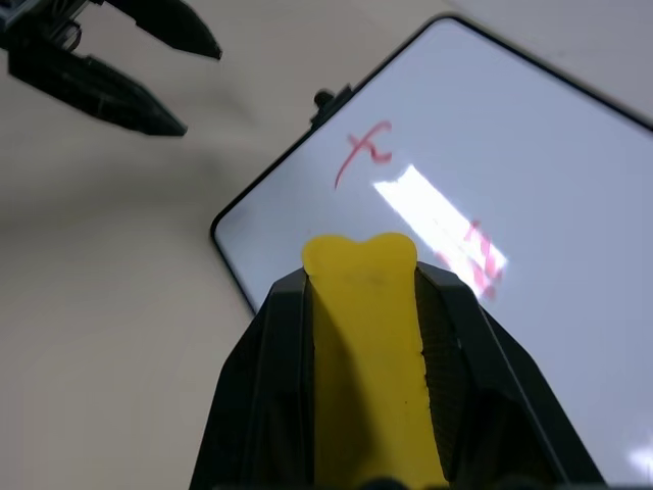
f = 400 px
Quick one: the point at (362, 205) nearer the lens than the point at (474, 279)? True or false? False.
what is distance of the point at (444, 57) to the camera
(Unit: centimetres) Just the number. 22.0
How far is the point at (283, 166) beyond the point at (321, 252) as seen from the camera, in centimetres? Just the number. 14.1
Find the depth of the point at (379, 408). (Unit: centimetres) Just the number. 8.1
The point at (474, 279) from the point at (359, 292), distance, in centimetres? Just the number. 10.7
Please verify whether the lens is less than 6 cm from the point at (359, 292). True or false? False.
